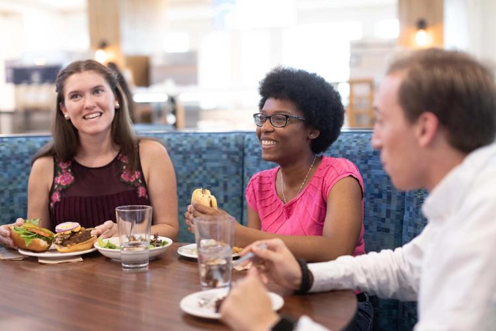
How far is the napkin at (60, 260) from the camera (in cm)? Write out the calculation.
Edges: (37, 261), (82, 259)
Real size ≈ 12.9 cm
Size in the image = √((82 − 37)² + (261 − 259)²) = 45 px
Focal length ≈ 560 px
Distance = focal length × real size / size in the image = 560 × 12.9 / 45 = 160.5 cm
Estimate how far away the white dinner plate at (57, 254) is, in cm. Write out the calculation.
Edges: (17, 250), (94, 250)
Real size ≈ 22.4 cm
Size in the image = 94 − 17 = 77 px
Distance = focal length × real size / size in the image = 560 × 22.4 / 77 = 162.9 cm
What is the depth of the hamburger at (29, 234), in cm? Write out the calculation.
Edges: (10, 235), (54, 235)
Real size ≈ 13.0 cm
Size in the image = 54 − 10 = 44 px
Distance = focal length × real size / size in the image = 560 × 13.0 / 44 = 165.5 cm
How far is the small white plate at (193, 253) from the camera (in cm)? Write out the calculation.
Edges: (177, 253), (238, 253)
Real size ≈ 17.5 cm
Size in the image = 238 − 177 = 61 px
Distance = focal length × real size / size in the image = 560 × 17.5 / 61 = 160.7 cm
